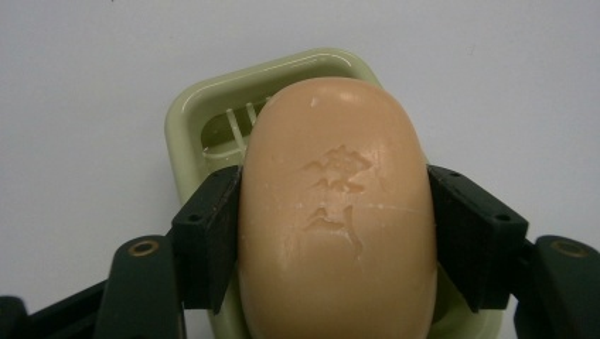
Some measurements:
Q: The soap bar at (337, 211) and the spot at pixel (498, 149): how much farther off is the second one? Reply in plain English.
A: Approximately 6.9cm.
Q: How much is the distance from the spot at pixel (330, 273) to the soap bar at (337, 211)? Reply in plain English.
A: That's roughly 1.5cm.
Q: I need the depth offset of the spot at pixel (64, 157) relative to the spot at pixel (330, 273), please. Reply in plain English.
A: The spot at pixel (64, 157) sits 7.1cm further back.
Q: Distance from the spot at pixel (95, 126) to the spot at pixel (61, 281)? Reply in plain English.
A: About 7.1cm.
